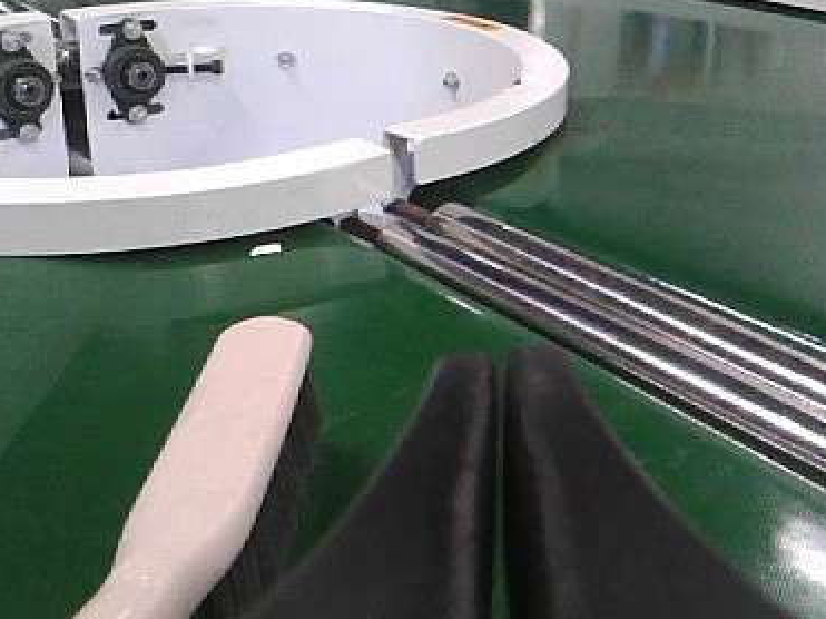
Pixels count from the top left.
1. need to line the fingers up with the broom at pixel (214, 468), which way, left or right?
left
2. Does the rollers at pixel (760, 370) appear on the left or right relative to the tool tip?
right
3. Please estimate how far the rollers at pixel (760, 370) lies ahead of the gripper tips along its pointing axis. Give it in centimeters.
33.6 centimeters
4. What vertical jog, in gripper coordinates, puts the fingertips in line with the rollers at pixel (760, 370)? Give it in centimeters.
down 20.7 centimeters
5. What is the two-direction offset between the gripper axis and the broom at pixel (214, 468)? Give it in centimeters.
left 8.0 centimeters, down 13.4 centimeters
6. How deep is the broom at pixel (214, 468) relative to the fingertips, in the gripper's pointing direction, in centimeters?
17.1 centimeters
